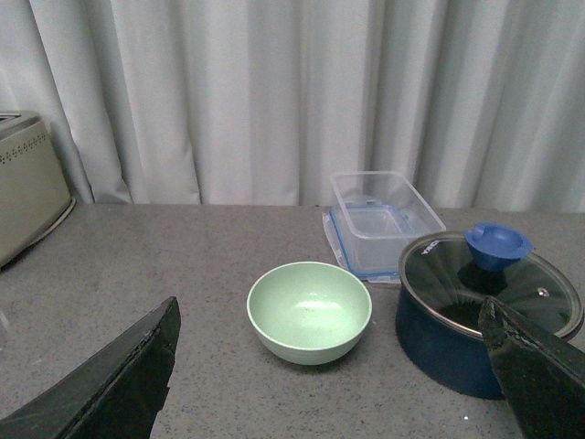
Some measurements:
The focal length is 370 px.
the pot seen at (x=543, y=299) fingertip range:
0.34 metres
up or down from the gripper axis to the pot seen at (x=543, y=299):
down
